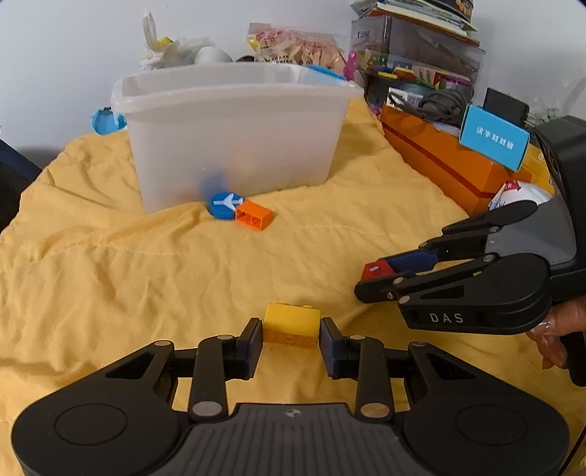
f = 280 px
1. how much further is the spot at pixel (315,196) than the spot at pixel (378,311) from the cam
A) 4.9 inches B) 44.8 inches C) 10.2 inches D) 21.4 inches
A)
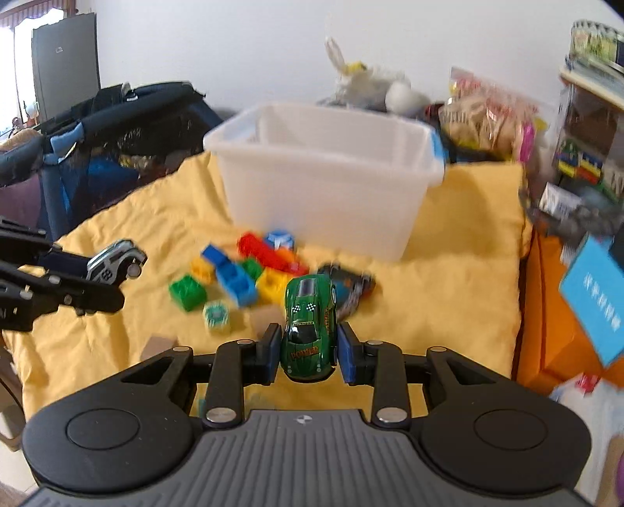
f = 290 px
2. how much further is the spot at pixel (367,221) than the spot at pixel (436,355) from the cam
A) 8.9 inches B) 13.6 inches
A)
